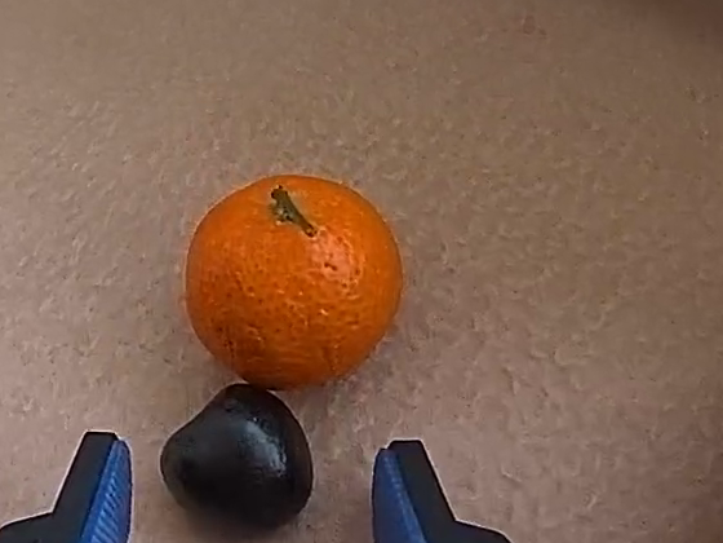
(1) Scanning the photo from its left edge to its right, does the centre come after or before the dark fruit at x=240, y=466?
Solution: After
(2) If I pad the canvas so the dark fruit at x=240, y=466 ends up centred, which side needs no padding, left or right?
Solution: Right
